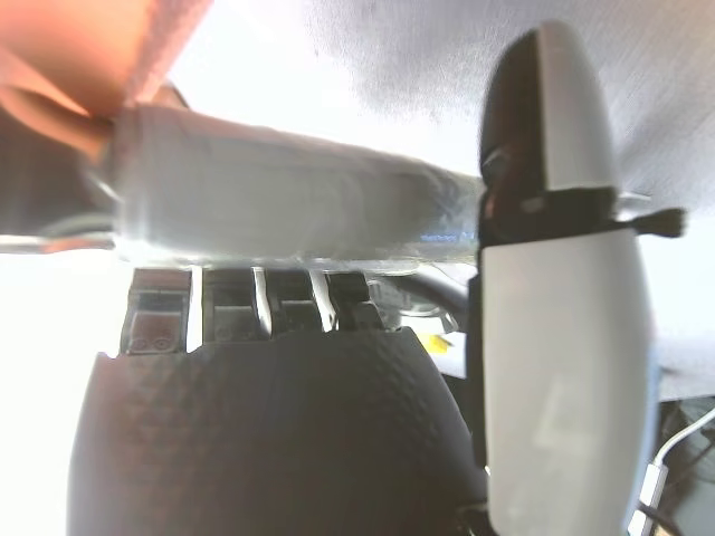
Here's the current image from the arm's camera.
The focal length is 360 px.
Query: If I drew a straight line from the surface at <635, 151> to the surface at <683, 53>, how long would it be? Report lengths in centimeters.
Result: 4.1
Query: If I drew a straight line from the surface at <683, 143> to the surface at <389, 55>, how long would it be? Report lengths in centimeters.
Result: 11.8
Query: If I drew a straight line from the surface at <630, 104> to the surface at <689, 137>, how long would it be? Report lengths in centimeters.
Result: 2.9
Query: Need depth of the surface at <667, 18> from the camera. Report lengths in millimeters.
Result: 96
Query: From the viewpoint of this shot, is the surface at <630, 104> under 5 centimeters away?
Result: no
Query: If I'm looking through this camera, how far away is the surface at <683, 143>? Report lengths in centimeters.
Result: 12.9
